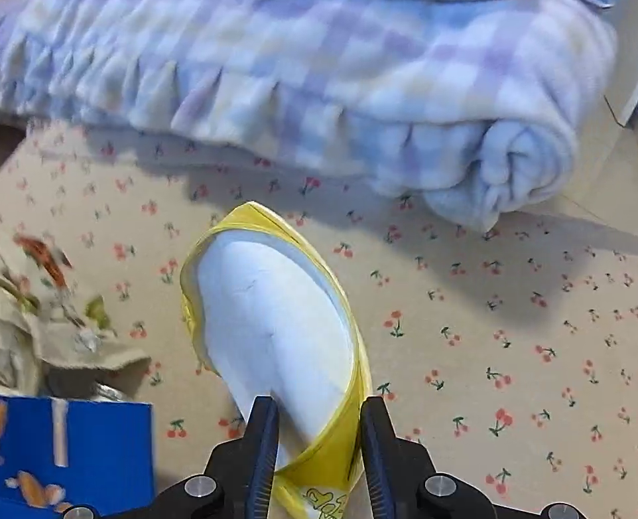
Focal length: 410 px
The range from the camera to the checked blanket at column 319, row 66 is 249 millimetres.
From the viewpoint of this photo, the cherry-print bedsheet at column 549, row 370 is 235 millimetres away.
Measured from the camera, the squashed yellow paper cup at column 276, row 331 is 118 millimetres away.
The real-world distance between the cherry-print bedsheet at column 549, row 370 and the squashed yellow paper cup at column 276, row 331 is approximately 210 millimetres.
